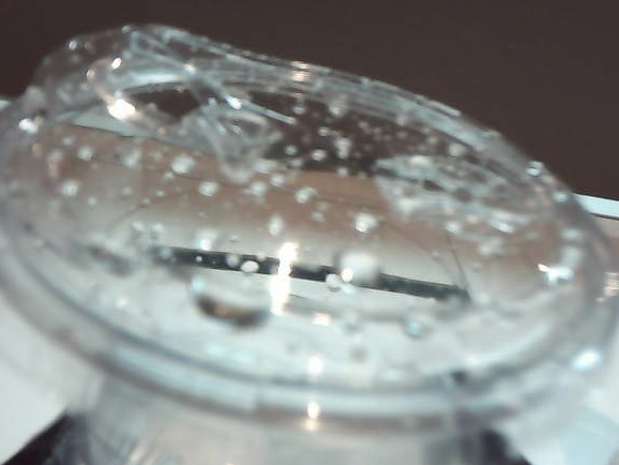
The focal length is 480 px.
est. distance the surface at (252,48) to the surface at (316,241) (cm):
14.3
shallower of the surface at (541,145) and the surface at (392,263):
surface at (392,263)
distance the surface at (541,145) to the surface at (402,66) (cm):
13.3
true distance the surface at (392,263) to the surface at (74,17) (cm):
27.1
